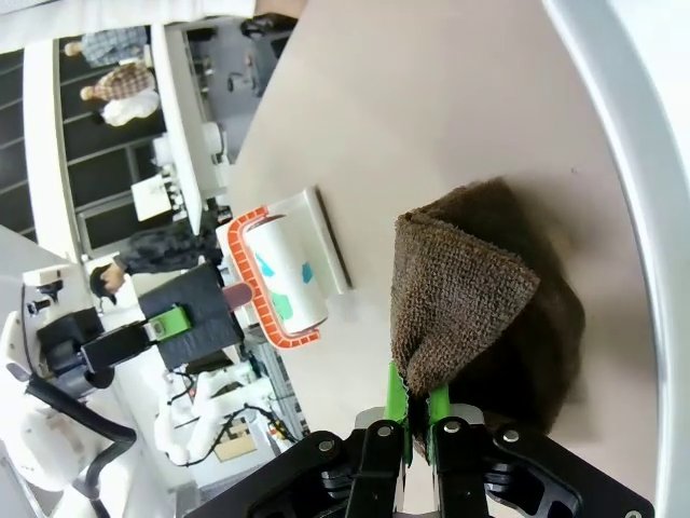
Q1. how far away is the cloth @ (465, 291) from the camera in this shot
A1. 0.104 meters

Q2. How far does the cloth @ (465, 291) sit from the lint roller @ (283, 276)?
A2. 0.233 meters

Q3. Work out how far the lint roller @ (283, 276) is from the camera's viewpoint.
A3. 0.322 meters

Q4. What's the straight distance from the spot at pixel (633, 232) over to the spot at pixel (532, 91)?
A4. 0.070 meters

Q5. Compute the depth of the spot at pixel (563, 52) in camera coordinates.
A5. 0.118 meters

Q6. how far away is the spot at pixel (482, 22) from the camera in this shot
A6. 0.145 meters

